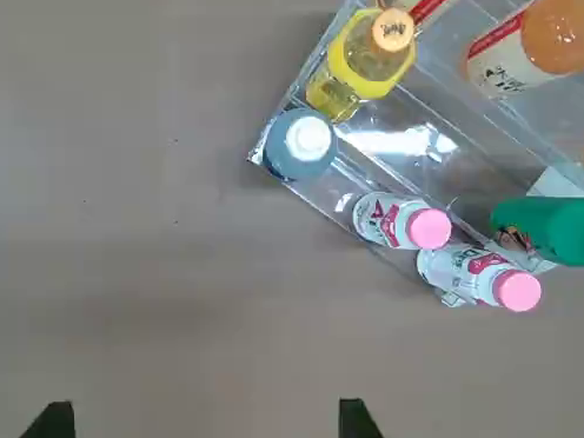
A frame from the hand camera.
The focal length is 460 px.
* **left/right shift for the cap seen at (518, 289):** 0.281 metres to the right.
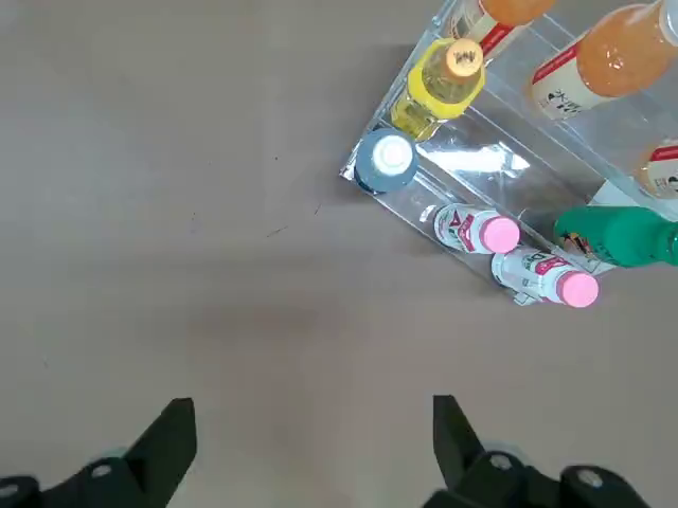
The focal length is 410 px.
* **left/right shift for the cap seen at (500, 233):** 0.179 metres to the right.
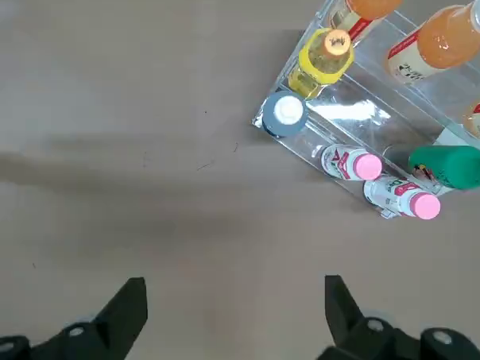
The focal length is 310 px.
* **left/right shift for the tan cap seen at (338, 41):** 0.097 metres to the right.
